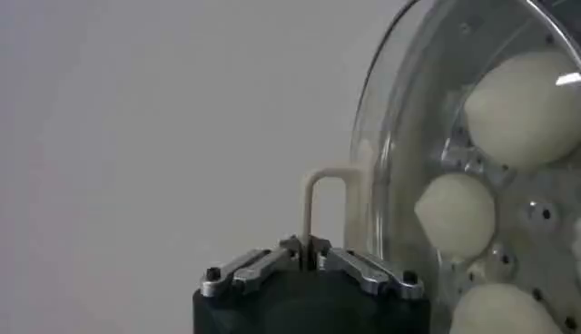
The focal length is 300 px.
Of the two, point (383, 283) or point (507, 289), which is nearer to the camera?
point (383, 283)

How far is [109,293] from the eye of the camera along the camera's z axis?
1.839ft

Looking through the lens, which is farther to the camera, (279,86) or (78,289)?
(78,289)

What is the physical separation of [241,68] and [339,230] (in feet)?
1.061

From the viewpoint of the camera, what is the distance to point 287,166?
20.45 inches

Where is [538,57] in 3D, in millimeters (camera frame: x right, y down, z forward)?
(134, -61, 161)

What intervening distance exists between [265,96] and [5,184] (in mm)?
513

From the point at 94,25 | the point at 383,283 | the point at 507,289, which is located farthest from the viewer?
the point at 94,25

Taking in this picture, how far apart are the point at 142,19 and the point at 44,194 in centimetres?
36.5

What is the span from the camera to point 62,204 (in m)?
0.546

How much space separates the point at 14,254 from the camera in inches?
22.33

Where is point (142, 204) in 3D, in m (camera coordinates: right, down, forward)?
(-0.269, 0.061, 0.538)

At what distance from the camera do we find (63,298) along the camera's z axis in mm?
565

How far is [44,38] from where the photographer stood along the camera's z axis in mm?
501

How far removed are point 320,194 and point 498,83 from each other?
1.216ft

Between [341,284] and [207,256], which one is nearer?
[341,284]

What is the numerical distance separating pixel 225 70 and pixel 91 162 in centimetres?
29.5

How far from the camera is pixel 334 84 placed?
50.3 cm

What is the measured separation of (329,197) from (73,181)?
1.513 feet

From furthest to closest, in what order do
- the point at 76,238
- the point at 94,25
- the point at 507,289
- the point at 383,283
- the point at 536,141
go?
the point at 76,238 > the point at 94,25 > the point at 507,289 > the point at 536,141 > the point at 383,283

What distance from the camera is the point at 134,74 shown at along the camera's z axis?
19.85 inches

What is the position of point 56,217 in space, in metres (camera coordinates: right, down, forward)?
(-0.434, 0.086, 0.550)

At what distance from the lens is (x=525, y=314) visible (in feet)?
0.557
